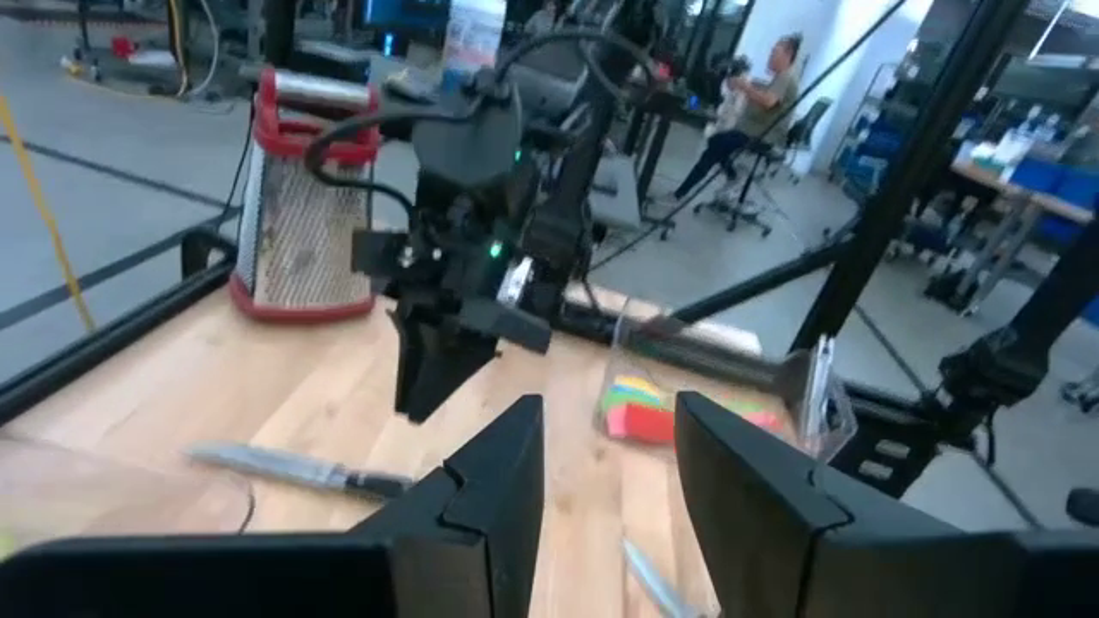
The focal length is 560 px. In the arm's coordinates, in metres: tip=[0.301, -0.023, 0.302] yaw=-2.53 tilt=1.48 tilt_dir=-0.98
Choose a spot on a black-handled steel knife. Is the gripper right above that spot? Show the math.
Black-handled steel knife: pixel (277, 464)
Where the gripper would land: below the image
Gap right in the image ≈ -0.159 m
Gap up in the image ≈ 0.256 m
Image right, in the arm's axes = (cos(yaw), sin(yaw)) = (cos(-2.53), sin(-2.53)) = (-0.819, -0.574)
Image up, in the arm's axes = (-sin(yaw), cos(yaw)) = (0.574, -0.819)
Move = gap right × image right + gap up × image up = -0.159 × (-0.819, -0.574) + 0.256 × (0.574, -0.819) = (0.277, -0.118) m
Goal = tip + move = (0.301, -0.023) + (0.277, -0.118) = (0.578, -0.141) m
Length of the move = √(0.277² + (-0.118)²) = 0.301 m
Lined up (within 0.02 m)? 0.301 ≥ 0.02, so no
